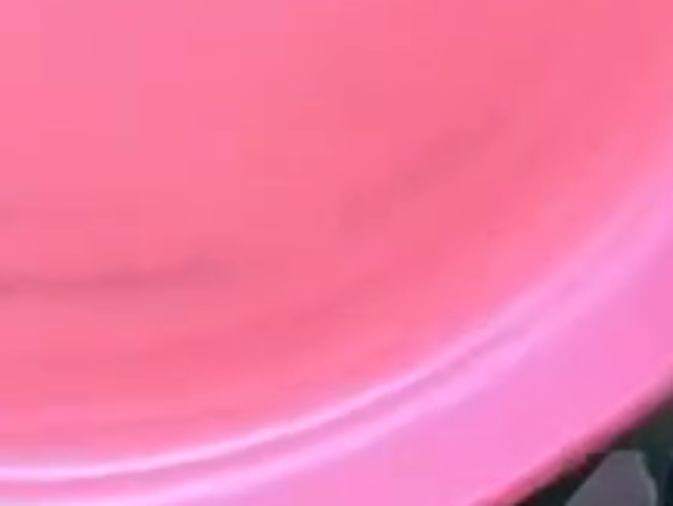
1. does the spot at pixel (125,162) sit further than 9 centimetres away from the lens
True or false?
True
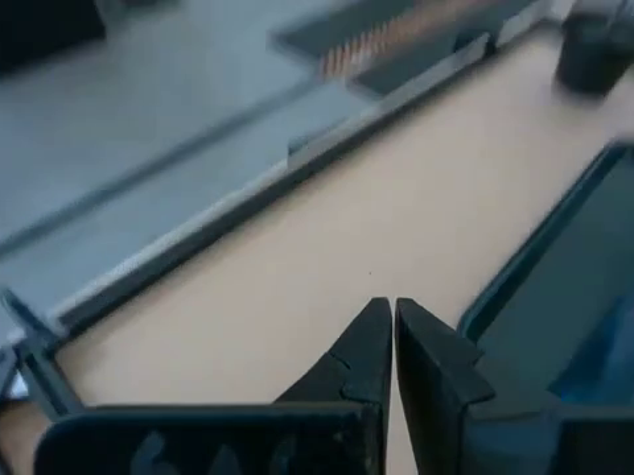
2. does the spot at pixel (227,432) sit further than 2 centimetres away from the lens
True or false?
True
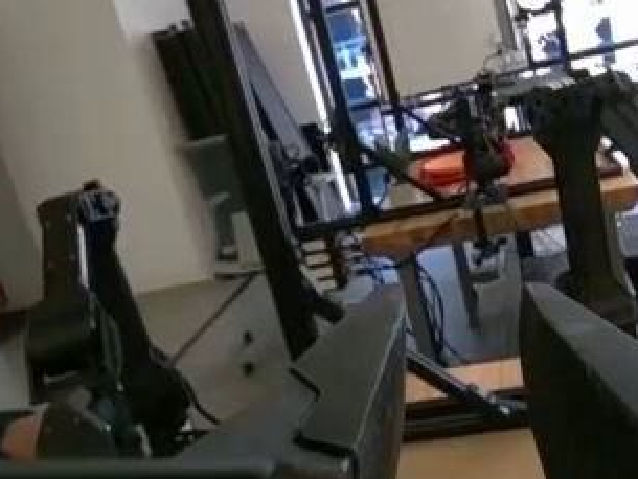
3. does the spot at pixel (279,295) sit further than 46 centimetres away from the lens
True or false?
True
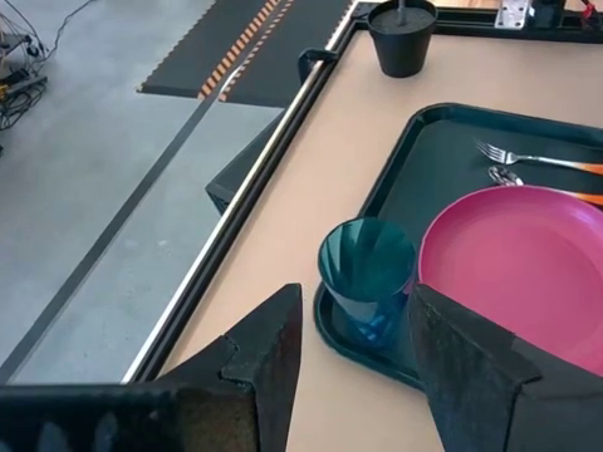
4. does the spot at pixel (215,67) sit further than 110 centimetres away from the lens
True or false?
True
